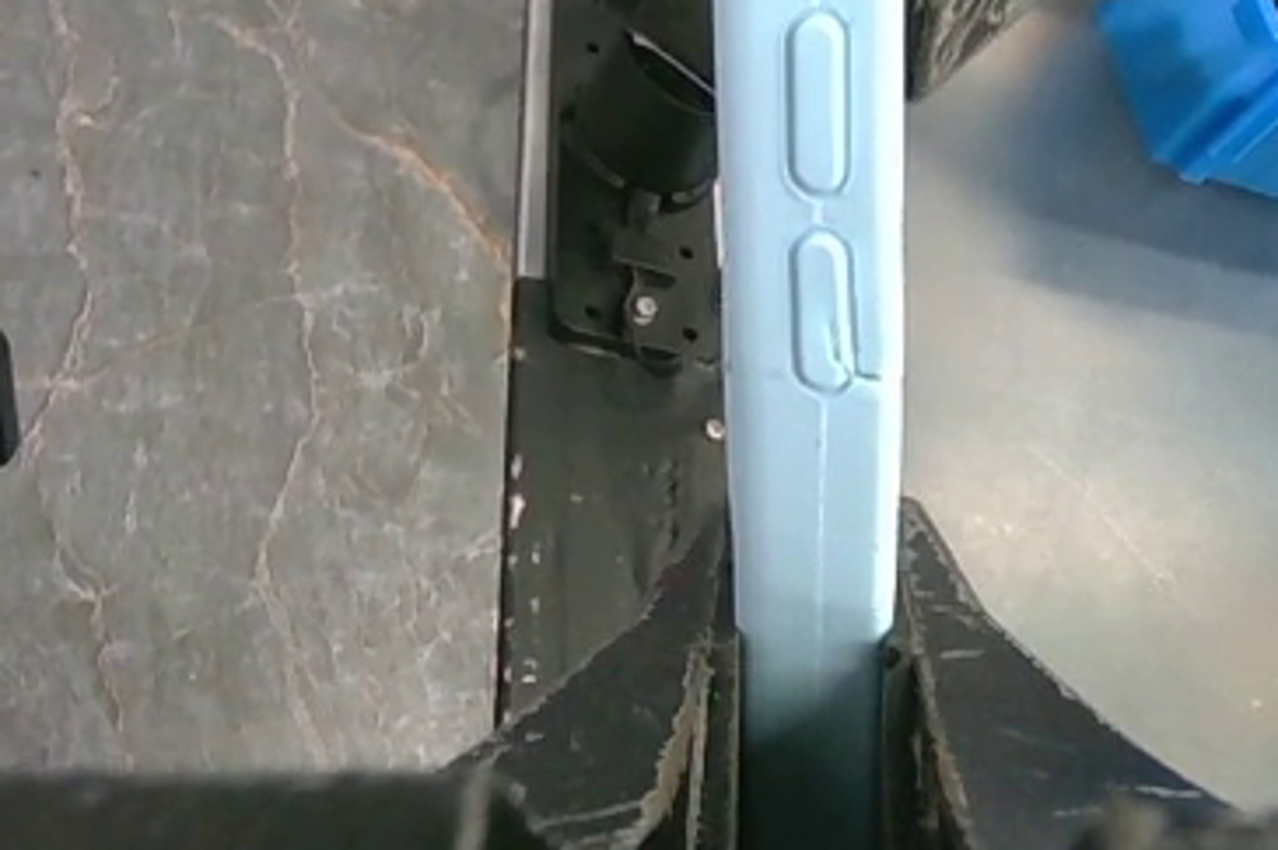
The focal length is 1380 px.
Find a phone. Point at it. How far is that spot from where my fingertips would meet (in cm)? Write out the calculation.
Where the fingertips would meet: at (817, 515), depth: about 14.9 cm
Phone: at (800, 306), depth: about 9.4 cm
Forward = object depth - fingertip depth = 9.4 - 14.9 = -5.5 cm
Right of the fingertips: about -0.1 cm
Down from the fingertips: about -2.1 cm
Straight-line distance = sqrt(forward^2 + right^2 + down^2) = sqrt((-5.5)^2 + (-0.1)^2 + (-2.1)^2) = 5.9 cm
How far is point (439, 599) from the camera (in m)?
0.434
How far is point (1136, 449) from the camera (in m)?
0.644
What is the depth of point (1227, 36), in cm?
73.3
